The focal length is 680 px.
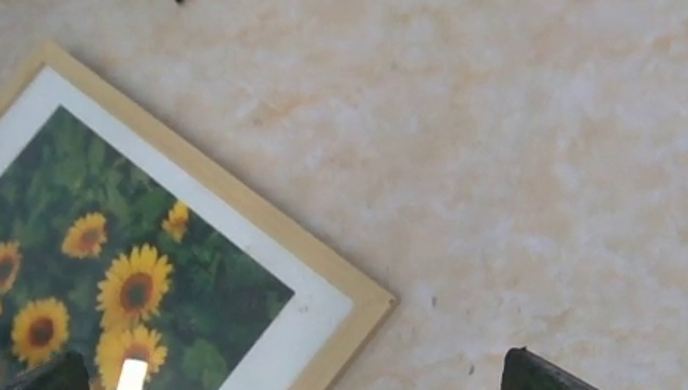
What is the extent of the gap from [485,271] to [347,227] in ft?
0.37

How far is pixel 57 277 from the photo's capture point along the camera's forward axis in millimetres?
568

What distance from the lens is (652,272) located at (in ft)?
1.54

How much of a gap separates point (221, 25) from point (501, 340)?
386 mm

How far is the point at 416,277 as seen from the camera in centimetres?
50.9

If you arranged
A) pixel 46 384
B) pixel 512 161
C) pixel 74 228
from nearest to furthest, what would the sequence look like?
pixel 46 384
pixel 512 161
pixel 74 228

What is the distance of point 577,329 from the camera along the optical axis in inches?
18.35

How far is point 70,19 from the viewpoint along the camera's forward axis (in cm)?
70.7

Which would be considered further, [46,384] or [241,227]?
[241,227]

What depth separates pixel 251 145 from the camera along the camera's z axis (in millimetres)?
592

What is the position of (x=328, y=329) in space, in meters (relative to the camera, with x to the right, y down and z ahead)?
(-0.012, 0.101, 0.502)

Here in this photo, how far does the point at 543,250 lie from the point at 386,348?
0.13m

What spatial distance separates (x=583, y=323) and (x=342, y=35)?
31.6cm

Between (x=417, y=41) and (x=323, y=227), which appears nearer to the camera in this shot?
(x=323, y=227)

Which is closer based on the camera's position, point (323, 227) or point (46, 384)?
point (46, 384)

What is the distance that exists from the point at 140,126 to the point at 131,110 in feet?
0.07

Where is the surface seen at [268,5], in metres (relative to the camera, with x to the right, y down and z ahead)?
(-0.071, -0.173, 0.645)

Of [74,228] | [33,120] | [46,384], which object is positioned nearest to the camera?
[46,384]

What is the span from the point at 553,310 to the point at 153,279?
31.0 cm

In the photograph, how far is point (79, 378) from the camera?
0.13 meters

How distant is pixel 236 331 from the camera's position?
516 mm

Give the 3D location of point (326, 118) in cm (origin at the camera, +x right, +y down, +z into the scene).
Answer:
(-1.5, -6.3, 58.2)

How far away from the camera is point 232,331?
517mm
